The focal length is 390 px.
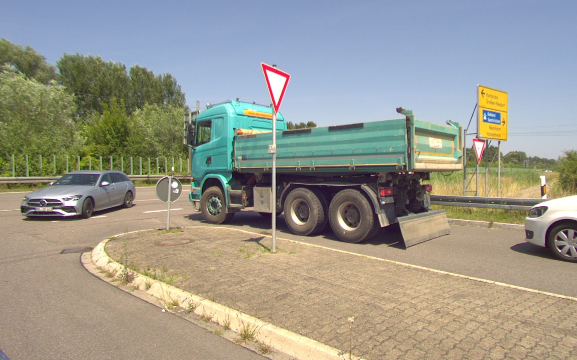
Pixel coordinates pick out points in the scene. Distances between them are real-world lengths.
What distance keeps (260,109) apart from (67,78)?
6333cm

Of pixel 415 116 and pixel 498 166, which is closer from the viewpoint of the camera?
pixel 415 116

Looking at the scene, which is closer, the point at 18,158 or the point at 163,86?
the point at 18,158

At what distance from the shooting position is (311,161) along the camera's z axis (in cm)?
856

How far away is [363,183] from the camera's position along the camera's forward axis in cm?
828

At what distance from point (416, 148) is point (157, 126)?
28982 millimetres

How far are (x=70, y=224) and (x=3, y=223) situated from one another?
202 centimetres

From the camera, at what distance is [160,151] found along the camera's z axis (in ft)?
109

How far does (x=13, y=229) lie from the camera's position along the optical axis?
10527 millimetres

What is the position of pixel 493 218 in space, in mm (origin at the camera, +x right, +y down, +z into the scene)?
(5349, 977, 9964)

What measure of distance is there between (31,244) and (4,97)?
68.2 feet

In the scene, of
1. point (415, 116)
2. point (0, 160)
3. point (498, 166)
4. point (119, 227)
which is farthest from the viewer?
point (0, 160)

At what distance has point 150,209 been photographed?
50.4 feet

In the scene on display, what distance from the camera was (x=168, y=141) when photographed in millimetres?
34071

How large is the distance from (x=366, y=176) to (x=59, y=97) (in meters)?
24.6

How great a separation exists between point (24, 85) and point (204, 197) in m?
21.4

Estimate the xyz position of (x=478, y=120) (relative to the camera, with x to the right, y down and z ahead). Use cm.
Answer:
(591, -181, 1179)

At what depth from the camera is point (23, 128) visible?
23.8 meters

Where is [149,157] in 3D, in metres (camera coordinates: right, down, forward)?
(-11.17, -1.83, 31.72)

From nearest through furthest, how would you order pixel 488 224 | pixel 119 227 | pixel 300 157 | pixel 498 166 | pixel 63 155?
pixel 300 157, pixel 488 224, pixel 119 227, pixel 498 166, pixel 63 155

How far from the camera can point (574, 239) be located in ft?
19.6

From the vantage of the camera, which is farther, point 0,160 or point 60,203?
point 0,160

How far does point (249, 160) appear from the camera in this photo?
9.92 metres
